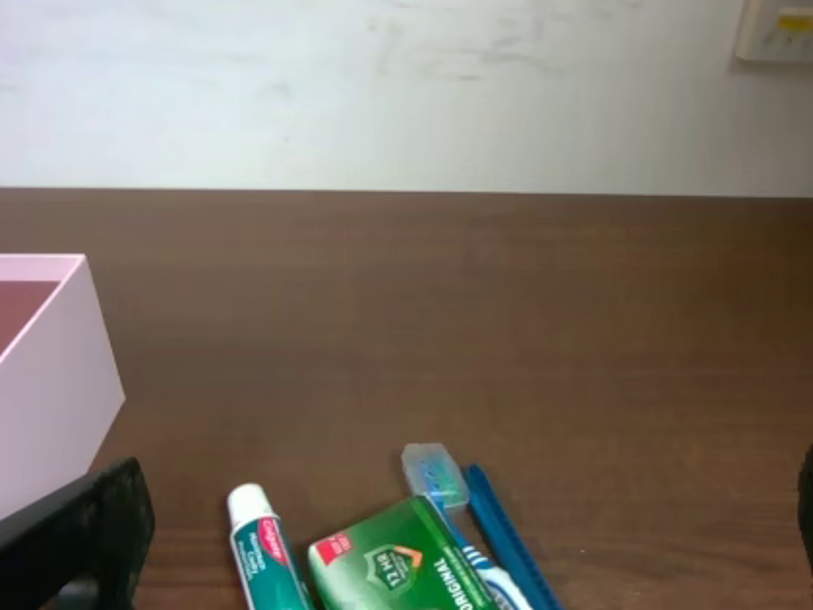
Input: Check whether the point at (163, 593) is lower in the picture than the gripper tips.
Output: Yep.
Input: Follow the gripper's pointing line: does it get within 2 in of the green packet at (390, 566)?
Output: nope
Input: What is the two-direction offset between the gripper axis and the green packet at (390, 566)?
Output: Move the gripper 24 mm to the left and 133 mm down.
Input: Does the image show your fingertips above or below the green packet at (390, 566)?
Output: The fingertips appear above the green packet at (390, 566) in the image.
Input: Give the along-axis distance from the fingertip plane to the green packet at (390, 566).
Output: 96 mm along the approach axis.
